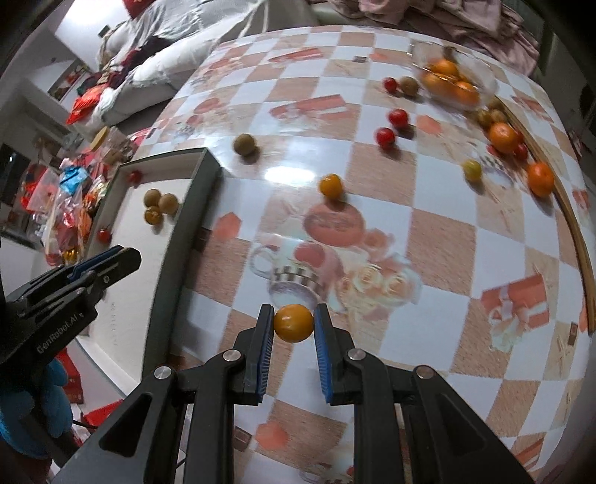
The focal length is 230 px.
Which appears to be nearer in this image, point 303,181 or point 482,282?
point 482,282

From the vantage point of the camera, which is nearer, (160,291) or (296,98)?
(160,291)

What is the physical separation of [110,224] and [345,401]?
15.65 inches

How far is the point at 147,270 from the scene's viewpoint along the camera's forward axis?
0.763 ft

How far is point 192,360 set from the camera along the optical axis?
19.5 cm

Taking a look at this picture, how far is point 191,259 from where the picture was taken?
0.225 meters

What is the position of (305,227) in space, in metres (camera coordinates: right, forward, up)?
(0.012, 0.200, 0.024)

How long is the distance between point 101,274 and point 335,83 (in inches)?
13.13

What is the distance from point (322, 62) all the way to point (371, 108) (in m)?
0.147

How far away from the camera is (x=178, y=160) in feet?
0.815

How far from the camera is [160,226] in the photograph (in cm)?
24.6

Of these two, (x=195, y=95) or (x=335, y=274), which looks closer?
(x=335, y=274)

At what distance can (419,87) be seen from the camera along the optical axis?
190 millimetres

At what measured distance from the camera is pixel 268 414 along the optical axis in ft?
0.537

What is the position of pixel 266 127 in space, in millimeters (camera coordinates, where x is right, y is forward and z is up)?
(-32, 247, 154)

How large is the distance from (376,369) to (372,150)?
0.203 m

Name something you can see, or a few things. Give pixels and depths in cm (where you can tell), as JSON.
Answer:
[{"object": "glass bowl", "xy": [479, 80]}, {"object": "glossy checkered tablecloth", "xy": [283, 174], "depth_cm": 22.1}]

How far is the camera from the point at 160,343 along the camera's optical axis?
0.624 ft
